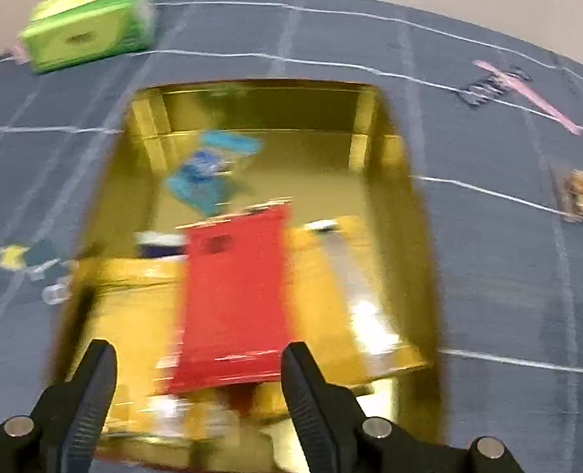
The range from the camera to the point at (53, 22) is 12.4 in.
Of the point at (230, 122) and the point at (213, 22), the one sitting further away is the point at (213, 22).
distance from the point at (230, 122) to the point at (213, 107) is roughly 0.7 in
The distance between the lens and the point at (32, 248) is 9.2 in.
A string stretched from the point at (288, 95) to the point at (53, 22) would measure 10.4 in.
The point at (213, 22) and the point at (32, 248) sit about 12.5 in from each other.
The scene depth at the point at (288, 95) is 10.7 in.
The distance between the camera and the point at (213, 107) comes out to 10.9 in.
